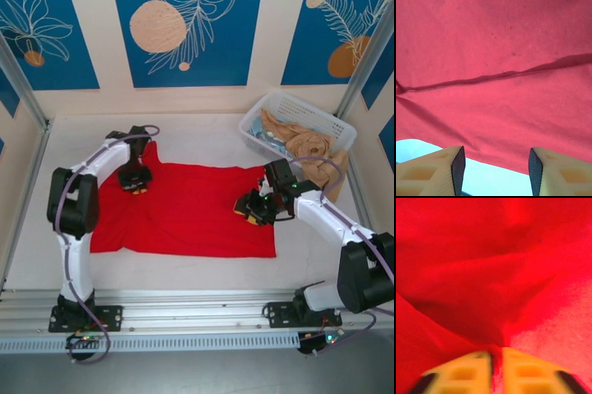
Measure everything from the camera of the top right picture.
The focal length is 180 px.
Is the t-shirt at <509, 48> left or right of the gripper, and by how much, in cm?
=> For the t-shirt at <509, 48>: 1.2cm to the right.
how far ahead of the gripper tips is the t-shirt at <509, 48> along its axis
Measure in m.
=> Close to 0.101m.
